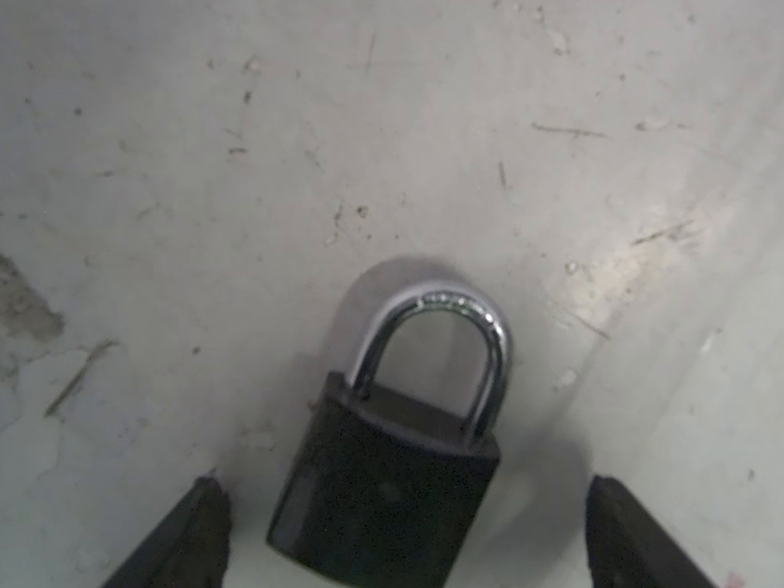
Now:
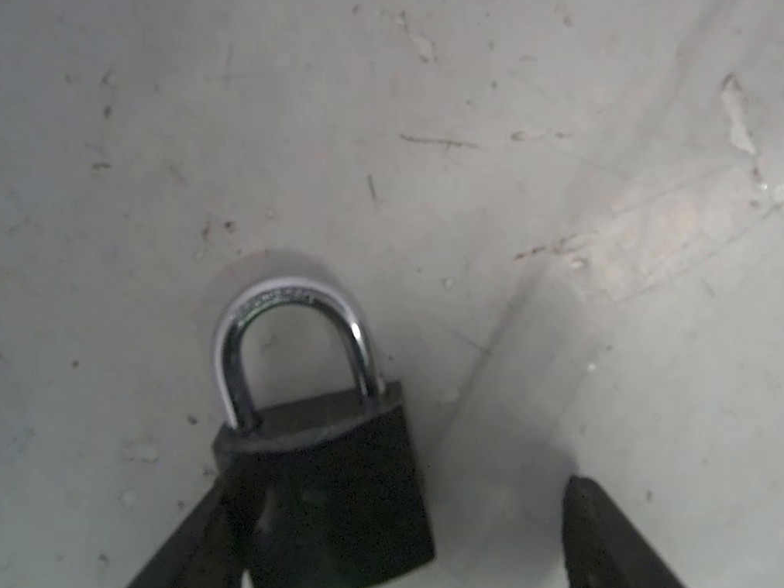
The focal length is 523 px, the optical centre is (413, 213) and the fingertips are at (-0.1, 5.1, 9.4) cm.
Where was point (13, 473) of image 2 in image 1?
[122, 465]
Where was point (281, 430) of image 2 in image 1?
[393, 416]
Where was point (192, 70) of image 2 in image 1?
[334, 58]
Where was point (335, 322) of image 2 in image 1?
[485, 334]
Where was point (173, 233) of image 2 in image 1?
[305, 218]
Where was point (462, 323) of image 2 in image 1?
[581, 307]
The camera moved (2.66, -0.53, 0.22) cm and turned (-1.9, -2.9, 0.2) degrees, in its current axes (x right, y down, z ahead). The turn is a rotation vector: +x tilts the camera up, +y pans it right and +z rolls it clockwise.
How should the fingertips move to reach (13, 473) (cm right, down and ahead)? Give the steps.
Match in image 1: (122, 465)
Lens distortion: small
Corrected for the turn = (122, 465) rotated by (1.9, 2.9, -0.2) degrees = (161, 439)
Shift in x = 161 - 13 = 148 px
Pixels from centre = 161 - 413 = -252 px
Depth = (focal length * move right - pixels from centre * move ahead) / shift = (523 * 2.66 - (-252) * 0.22) / 148 = (1391.18 - (-55.44)) / 148 = 1446.62 / 148 = 9.8 cm
Right of the camera: about -7.5 cm
Down from the camera: about 4.6 cm
Offset = (right, down, depth) - fingertips = (-7.5, 4.6, 9.8) - (-0.1, 5.1, 9.4) = (-7.4, -0.5, 0.4) cm
Between the fingers? no
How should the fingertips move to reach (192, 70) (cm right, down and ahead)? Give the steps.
Match in image 1: (334, 58)
Lens distortion: small
Corrected for the turn = (334, 58) rotated by (1.9, 2.9, -0.2) degrees = (360, 40)
Shift in x = 360 - 192 = 168 px
Pixels from centre = 360 - 413 = -53 px
Depth = (focal length * move right - pixels from centre * move ahead) / shift = (523 * 2.66 - (-53) * 0.22) / 168 = (1391.18 - (-11.66)) / 168 = 1402.84 / 168 = 8.4 cm
Right of the camera: about -3.5 cm
Down from the camera: about -2.1 cm
Offset = (right, down, depth) - fingertips = (-3.5, -2.1, 8.4) - (-0.1, 5.1, 9.4) = (-3.4, -7.2, -1.0) cm
Between the fingers? no
